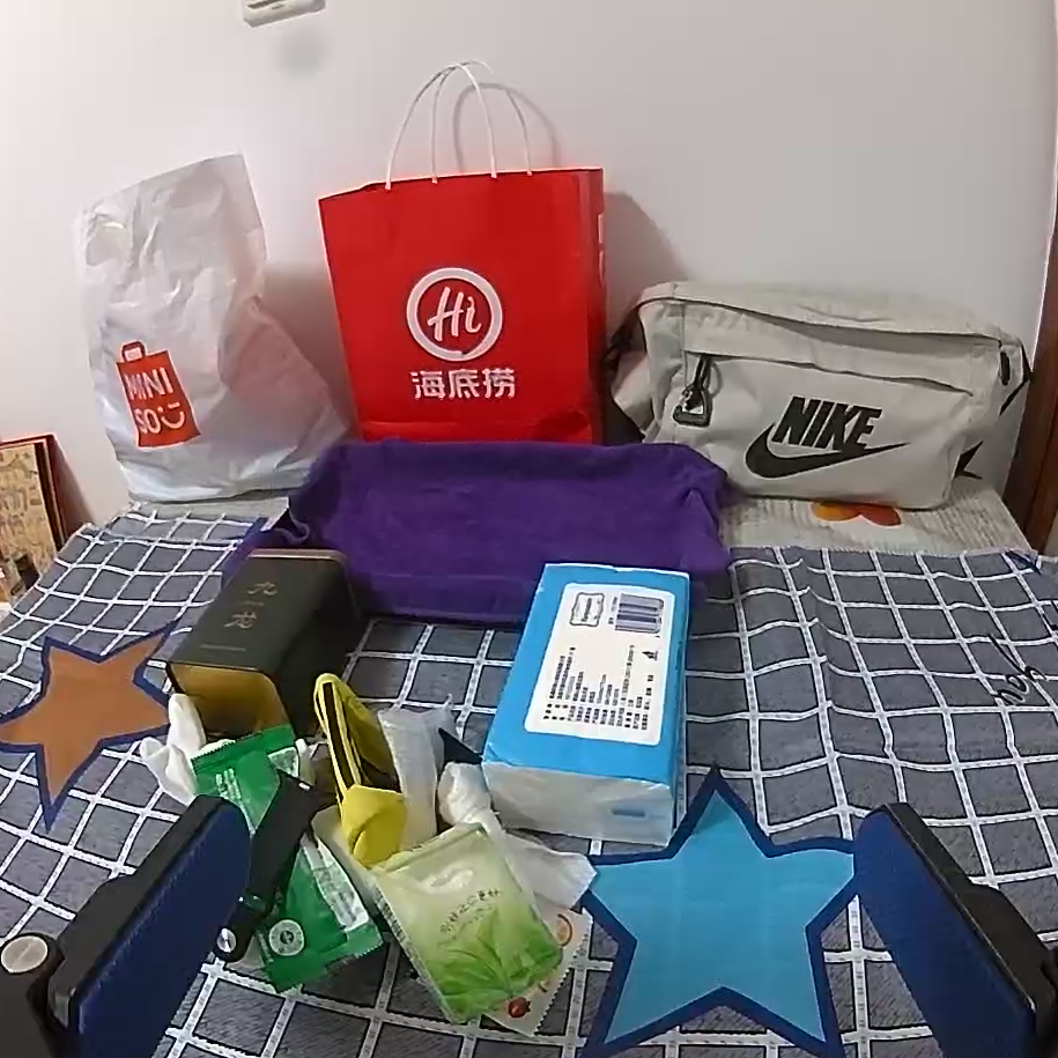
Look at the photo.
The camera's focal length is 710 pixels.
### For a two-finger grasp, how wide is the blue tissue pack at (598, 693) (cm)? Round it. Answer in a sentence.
In reality, the blue tissue pack at (598, 693) is 9cm wide.

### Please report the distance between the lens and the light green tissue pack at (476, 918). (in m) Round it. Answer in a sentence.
The camera is separated from the light green tissue pack at (476, 918) by 0.27m.

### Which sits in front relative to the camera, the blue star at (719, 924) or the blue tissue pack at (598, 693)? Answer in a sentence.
Of the blue tissue pack at (598, 693) and the blue star at (719, 924), the one nearer the lens is the blue star.

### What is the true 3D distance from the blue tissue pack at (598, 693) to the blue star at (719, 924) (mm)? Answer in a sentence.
Measured point to point, the blue tissue pack at (598, 693) and the blue star at (719, 924) are 128mm apart.

